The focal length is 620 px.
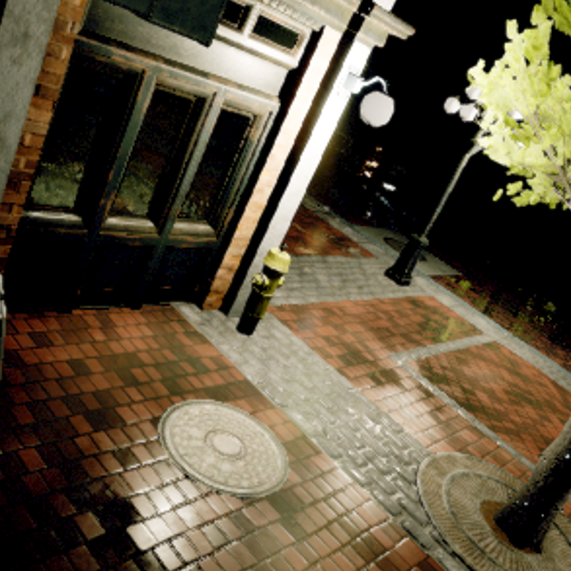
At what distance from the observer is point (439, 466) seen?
19.1 ft

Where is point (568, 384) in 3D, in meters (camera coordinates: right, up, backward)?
(4.58, -1.62, -9.91)

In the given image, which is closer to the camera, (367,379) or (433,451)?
(433,451)

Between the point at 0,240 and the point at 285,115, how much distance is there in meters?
2.71

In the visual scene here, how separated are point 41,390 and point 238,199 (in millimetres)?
2652

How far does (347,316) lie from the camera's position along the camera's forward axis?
8295 mm

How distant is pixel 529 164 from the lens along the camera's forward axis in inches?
210

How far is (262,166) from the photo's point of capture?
237 inches

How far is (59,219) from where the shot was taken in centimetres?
501

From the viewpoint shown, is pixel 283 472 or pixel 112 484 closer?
pixel 112 484

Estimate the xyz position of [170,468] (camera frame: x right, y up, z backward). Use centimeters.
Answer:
(-79, -127, -437)

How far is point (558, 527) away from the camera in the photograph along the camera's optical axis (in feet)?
18.9

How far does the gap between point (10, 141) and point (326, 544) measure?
11.1ft

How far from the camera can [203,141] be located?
549cm

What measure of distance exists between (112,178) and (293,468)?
2.73 meters

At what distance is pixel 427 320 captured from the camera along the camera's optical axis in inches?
377

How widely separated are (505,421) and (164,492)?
477 cm

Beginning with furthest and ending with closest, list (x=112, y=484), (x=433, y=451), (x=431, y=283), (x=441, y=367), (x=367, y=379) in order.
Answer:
(x=431, y=283)
(x=441, y=367)
(x=367, y=379)
(x=433, y=451)
(x=112, y=484)

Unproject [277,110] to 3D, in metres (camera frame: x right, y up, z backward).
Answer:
(-0.07, 1.65, -5.89)

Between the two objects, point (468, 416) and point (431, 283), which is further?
point (431, 283)

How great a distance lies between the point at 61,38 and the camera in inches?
159

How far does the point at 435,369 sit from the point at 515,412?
1132 mm

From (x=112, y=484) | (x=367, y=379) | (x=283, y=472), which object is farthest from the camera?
(x=367, y=379)
